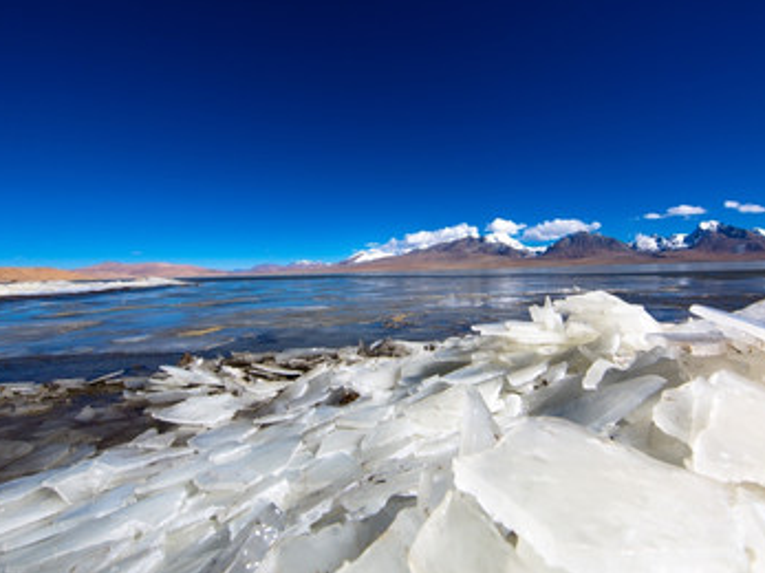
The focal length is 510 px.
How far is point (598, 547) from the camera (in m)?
0.64
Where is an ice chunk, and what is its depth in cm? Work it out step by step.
Location: (605, 507)
Opposite edges: (459, 459), (744, 554)
Apparent size = √((744 - 459)² + (554 - 459)²) = 300 px
True size ≈ 40.2 cm
Distance = focal length × true size / apparent size = 510 × 40.2 / 300 = 68.3 cm
